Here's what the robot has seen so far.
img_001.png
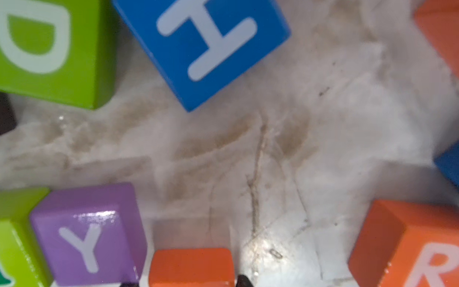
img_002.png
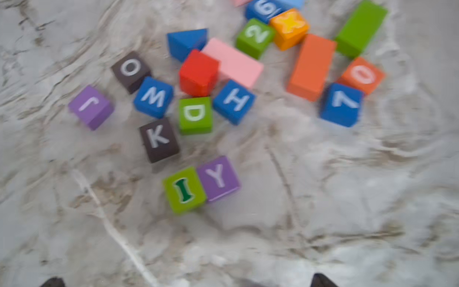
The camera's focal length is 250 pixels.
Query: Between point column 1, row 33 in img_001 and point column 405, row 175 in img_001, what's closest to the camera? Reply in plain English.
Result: Point column 1, row 33 in img_001, I think.
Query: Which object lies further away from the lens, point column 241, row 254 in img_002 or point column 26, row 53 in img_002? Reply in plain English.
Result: Point column 26, row 53 in img_002 lies farther out.
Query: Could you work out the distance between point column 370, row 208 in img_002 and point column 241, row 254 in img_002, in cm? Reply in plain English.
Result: 12 cm or so.
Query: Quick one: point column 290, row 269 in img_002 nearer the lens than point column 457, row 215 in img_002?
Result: yep
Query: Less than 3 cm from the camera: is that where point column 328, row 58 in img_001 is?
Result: nope
